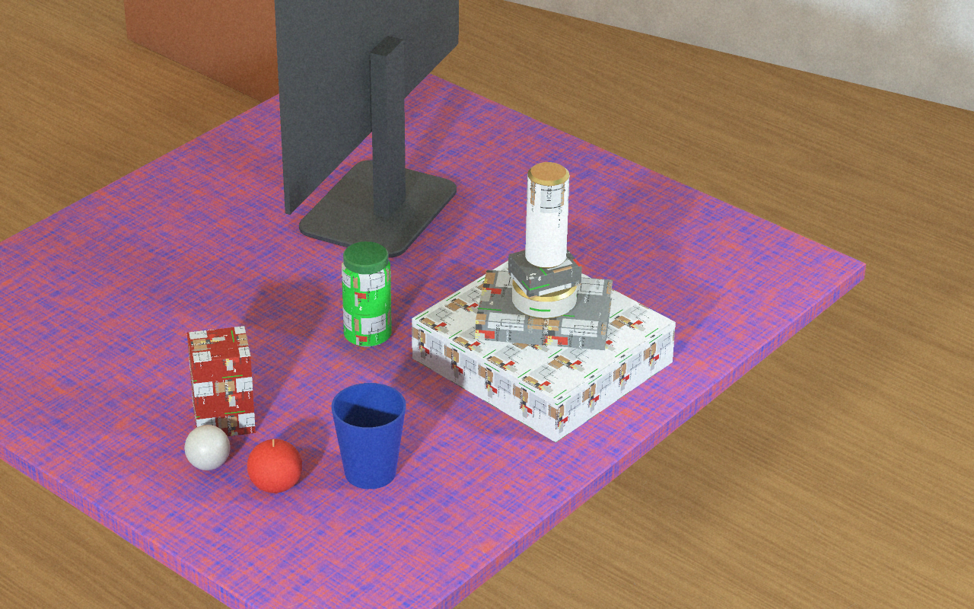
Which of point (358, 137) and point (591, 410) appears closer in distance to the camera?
point (591, 410)

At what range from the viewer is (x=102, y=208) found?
10.537 ft

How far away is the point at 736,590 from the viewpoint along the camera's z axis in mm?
3671

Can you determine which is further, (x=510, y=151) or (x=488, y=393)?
(x=510, y=151)

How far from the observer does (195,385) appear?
2.72m

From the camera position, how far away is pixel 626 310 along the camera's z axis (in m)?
2.90

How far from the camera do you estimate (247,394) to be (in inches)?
108.20

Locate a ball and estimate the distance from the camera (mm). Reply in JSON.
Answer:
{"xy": [207, 447], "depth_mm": 2690}

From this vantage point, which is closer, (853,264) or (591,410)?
(591,410)

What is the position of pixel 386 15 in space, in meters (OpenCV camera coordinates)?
(-0.142, -0.407, 3.054)

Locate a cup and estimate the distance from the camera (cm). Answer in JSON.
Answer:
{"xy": [369, 432], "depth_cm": 263.1}

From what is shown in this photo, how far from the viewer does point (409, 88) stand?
319.7 centimetres

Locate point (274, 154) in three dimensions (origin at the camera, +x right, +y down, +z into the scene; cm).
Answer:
(-32.8, -23.0, 334.1)

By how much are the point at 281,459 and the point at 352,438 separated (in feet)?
0.31

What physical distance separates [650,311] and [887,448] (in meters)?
1.23

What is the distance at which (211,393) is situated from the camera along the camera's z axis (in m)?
2.74

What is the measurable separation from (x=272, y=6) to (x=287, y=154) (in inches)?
78.15

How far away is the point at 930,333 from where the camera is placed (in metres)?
4.28

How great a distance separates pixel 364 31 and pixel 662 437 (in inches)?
27.62
